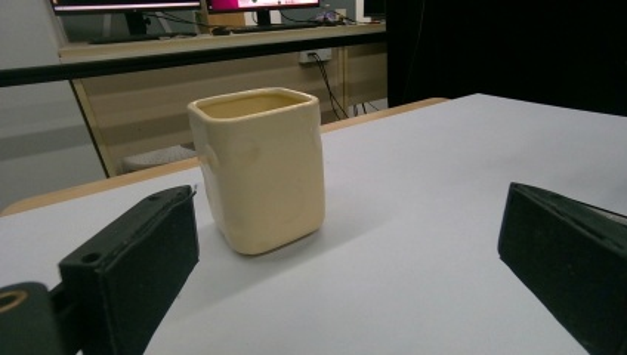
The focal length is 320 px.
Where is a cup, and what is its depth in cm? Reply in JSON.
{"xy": [259, 169], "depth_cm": 21.1}
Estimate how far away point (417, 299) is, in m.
0.20
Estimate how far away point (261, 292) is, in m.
0.21
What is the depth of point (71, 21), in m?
1.69
